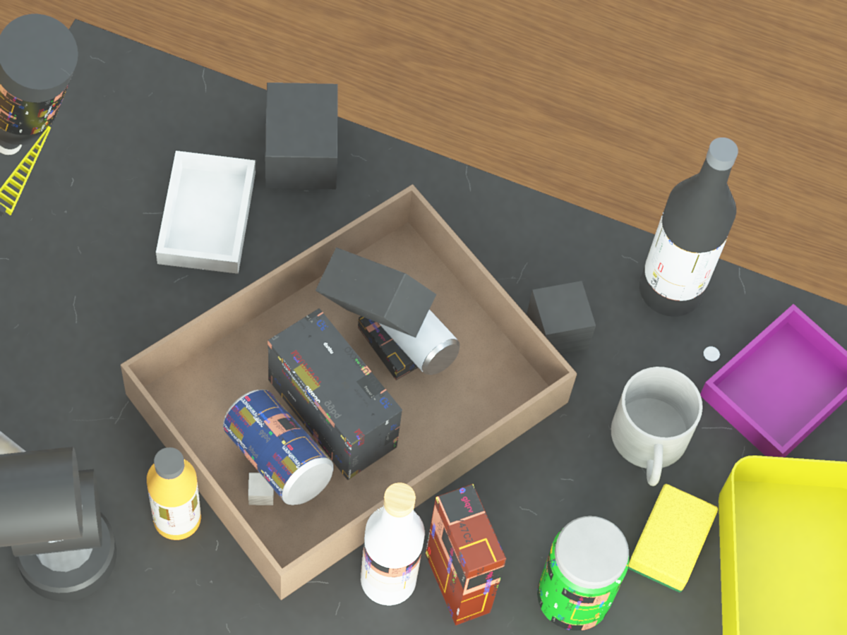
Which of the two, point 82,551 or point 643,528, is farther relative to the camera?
point 643,528

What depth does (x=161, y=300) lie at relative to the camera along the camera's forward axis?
2.147m

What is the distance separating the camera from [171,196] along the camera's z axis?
2.181 metres

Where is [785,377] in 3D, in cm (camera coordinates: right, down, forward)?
(41.8, 7.0, 214.9)

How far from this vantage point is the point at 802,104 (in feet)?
11.165

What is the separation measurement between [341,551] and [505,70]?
1.585 meters

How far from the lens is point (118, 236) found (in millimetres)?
2182

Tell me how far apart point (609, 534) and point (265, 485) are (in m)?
0.384

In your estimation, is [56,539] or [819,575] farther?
[819,575]

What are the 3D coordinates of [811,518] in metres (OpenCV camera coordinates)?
(0.432, 0.223, 2.069)

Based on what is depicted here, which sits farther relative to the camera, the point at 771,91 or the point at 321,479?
the point at 771,91

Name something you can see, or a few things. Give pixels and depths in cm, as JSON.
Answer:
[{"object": "block", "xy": [376, 292], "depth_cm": 201.6}, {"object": "bottle", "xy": [392, 547], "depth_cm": 185.9}]

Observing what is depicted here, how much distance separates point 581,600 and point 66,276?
0.711 metres

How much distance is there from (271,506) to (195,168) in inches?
17.49

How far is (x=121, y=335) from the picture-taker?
2.123 m

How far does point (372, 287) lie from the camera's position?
2021 mm

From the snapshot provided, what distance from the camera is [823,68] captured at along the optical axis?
11.297 feet

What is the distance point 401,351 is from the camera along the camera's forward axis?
2103mm
